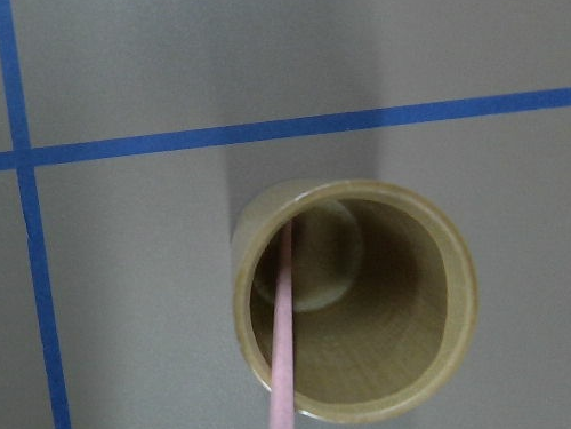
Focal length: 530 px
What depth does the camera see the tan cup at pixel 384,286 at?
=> About 9.9in
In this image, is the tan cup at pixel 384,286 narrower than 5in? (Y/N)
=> Y
